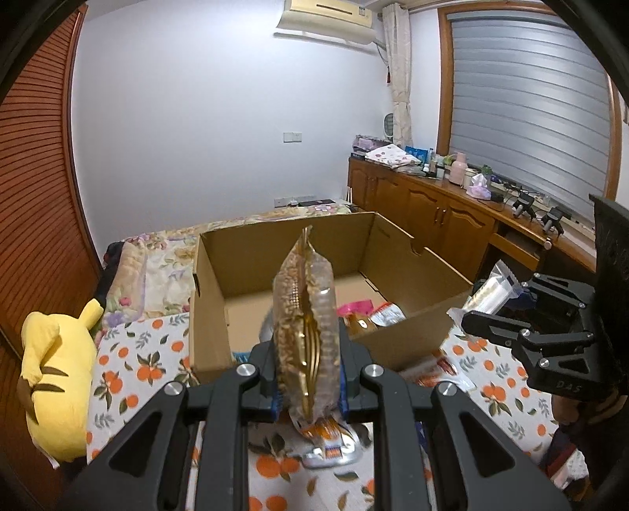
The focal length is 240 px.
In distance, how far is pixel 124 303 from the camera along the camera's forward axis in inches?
24.03

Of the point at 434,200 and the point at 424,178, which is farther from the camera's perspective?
the point at 424,178

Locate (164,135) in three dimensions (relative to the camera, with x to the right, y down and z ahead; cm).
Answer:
(-115.9, -98.2, 144.4)

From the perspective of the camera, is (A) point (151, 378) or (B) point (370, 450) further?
(A) point (151, 378)

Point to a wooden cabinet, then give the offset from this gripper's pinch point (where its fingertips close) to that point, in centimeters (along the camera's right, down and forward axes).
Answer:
(433, 208), offset (81.0, -38.7, 132.8)

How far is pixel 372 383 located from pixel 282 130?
7.015 ft

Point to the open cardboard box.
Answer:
(282,251)

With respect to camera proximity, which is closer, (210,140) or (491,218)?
(491,218)

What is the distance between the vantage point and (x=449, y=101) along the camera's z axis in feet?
4.65

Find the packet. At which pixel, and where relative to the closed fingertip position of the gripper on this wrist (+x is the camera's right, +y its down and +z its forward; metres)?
(490, 291), offset (0.142, -0.010, 0.023)

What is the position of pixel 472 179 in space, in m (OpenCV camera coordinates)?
(1.006, -0.515, 1.218)

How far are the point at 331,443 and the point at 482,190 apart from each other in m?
1.58

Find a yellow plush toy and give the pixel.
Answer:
[55,372]

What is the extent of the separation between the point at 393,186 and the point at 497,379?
1.75m

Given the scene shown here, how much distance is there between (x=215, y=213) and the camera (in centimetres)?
197.6

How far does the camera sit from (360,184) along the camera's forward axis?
217.4cm

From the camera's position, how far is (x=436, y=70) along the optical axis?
135.4cm

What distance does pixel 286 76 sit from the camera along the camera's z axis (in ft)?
5.20

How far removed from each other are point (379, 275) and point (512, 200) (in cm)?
149.5

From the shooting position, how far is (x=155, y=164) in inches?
60.05

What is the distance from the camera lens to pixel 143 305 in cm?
68.2
